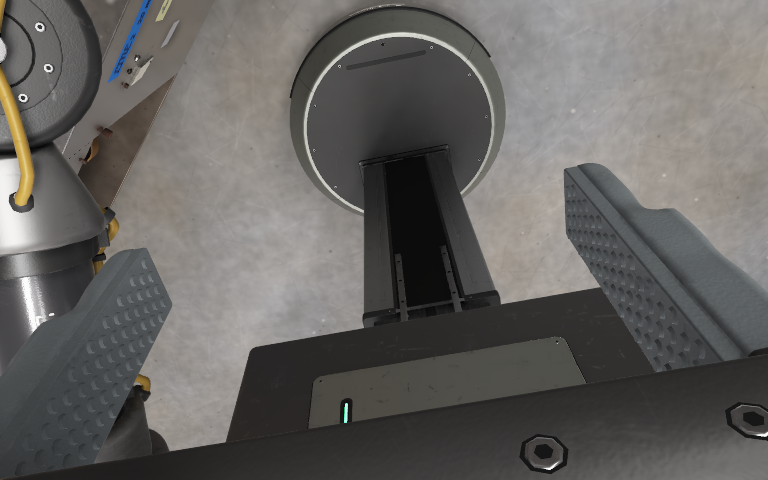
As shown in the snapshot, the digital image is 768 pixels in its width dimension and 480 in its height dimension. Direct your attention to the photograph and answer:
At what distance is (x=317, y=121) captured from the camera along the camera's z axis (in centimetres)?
137.7

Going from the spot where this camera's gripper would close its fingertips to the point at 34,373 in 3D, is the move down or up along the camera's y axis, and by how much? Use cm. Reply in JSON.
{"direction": "down", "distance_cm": 2.6}

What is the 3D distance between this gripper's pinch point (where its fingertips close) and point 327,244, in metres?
1.694

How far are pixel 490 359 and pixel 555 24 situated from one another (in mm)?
1320

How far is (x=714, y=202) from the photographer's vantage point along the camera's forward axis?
180.8cm

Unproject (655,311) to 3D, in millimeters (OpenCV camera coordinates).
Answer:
(48, 13, 99)

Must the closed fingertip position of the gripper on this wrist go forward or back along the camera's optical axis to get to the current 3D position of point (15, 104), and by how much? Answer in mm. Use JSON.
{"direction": "forward", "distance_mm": 118}

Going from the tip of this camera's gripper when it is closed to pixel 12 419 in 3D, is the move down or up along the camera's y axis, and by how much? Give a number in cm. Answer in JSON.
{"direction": "down", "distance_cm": 3.1}

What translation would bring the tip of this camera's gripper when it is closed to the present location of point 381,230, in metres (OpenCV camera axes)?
(0.002, -0.019, 0.955)

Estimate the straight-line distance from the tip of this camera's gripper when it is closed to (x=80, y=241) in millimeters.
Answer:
231

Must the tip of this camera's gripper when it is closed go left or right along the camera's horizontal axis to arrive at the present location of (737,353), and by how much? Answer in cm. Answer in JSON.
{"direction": "right", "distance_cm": 5.8}

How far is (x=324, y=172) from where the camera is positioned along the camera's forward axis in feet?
4.733

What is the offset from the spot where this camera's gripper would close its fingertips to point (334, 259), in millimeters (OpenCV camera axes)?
(-156, 64, 1713)

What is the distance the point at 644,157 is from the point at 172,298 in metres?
1.593

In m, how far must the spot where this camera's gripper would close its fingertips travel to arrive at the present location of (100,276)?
0.065

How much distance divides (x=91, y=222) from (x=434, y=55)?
1112 mm

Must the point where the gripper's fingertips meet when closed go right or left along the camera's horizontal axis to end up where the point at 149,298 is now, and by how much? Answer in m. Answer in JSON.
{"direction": "left", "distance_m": 0.054}

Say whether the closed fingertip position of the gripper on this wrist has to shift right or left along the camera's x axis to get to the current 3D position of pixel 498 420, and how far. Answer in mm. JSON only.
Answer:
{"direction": "right", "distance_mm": 20}

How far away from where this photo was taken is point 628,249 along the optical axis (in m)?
0.109

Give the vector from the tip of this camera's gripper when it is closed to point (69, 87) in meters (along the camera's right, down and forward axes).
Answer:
(-0.153, -0.078, 0.135)
